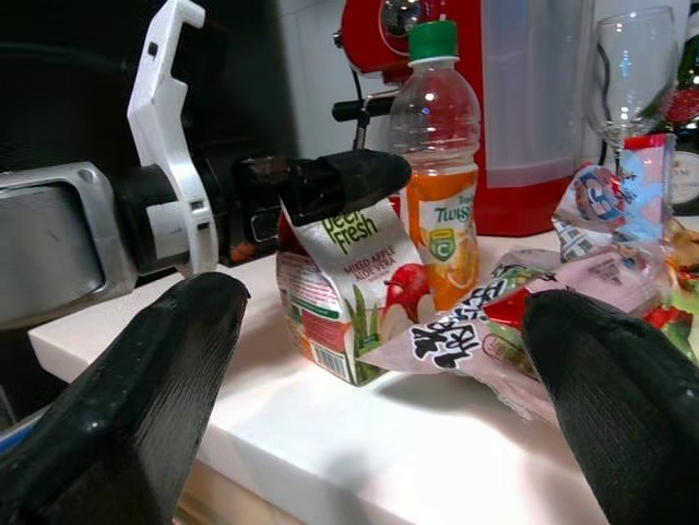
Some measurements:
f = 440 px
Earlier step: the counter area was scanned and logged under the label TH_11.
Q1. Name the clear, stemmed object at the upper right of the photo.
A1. A wine glass

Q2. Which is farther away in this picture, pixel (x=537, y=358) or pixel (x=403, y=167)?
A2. That's pixel (x=403, y=167).

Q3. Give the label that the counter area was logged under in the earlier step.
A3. TH_11

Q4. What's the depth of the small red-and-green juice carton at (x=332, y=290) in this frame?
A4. The depth is 22.5 cm.

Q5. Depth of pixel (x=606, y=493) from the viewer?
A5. Depth: 7.5 cm.

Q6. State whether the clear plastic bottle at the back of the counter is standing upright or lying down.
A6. The bottle is standing upright.

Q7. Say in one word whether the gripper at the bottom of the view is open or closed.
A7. Open

